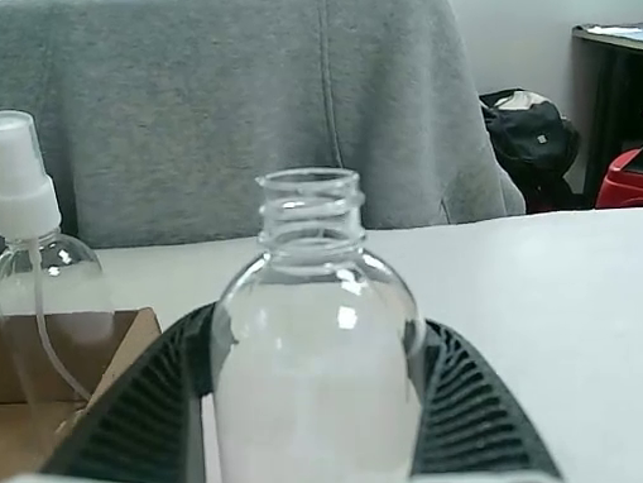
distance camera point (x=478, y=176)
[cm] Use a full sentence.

Measured from the camera, point (x=478, y=176) is 57.1 cm away.

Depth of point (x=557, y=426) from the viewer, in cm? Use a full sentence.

The camera sees point (x=557, y=426) at a depth of 29.9 cm.

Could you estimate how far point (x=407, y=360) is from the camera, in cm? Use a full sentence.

Relative to the camera, point (x=407, y=360) sits at a depth of 11.9 cm.

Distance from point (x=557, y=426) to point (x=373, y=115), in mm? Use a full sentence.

A string stretched from point (x=373, y=115) to point (x=557, y=426) would measure 318 mm.

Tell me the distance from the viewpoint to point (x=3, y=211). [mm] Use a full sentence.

The estimated depth of point (x=3, y=211) from the camera is 216 mm.

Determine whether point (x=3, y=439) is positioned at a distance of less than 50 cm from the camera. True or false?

True.

